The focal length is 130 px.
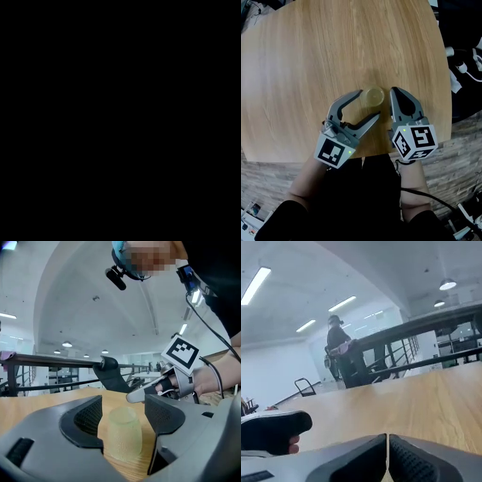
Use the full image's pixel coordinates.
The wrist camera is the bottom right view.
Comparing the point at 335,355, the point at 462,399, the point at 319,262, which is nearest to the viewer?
the point at 462,399

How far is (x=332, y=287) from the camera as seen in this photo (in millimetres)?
4104

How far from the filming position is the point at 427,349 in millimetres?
5360

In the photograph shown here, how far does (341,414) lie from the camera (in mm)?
443

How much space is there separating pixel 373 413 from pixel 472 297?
6479 millimetres

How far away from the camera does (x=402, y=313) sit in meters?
4.801

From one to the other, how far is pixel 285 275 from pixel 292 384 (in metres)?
4.489

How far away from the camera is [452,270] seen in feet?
10.207

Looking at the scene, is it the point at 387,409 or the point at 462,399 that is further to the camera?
the point at 387,409

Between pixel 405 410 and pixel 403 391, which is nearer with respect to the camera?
pixel 405 410

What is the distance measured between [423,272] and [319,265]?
9.955 feet

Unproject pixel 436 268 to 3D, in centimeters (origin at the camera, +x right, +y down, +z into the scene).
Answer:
(215.5, -298.5, 310.9)

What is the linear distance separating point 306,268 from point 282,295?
1.203 meters

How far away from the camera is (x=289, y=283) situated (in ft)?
10.606

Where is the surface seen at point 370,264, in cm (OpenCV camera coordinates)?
(6.6, -144.8, 169.8)

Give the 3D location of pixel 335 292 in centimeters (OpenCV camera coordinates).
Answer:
(-97.6, -245.9, 443.5)

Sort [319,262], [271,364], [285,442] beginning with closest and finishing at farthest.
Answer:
[285,442] < [319,262] < [271,364]

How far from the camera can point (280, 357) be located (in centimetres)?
563.3

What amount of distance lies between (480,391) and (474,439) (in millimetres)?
175

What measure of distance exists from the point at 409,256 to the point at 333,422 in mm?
3878

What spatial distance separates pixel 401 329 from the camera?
66.9 cm

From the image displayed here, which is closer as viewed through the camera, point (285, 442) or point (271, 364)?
point (285, 442)

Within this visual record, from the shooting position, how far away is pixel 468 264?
8.822 feet
